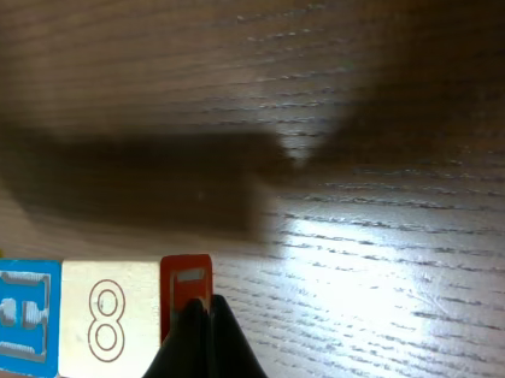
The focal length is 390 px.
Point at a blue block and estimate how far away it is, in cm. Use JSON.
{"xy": [21, 313], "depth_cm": 10.7}
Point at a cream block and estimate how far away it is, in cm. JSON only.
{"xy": [109, 308], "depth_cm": 9.4}
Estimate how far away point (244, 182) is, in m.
0.120
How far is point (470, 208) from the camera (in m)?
0.092
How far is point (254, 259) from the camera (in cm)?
12.8
